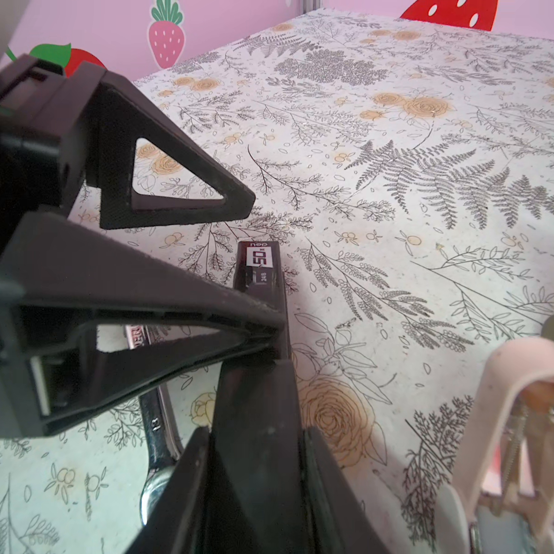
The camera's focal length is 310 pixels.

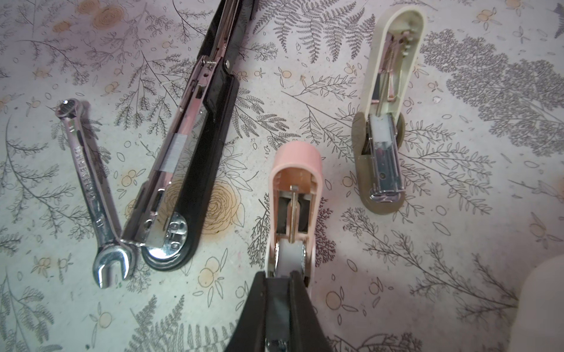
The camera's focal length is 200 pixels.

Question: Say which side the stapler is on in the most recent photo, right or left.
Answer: Left.

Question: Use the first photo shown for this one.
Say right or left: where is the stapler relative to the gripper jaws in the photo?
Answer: Right.

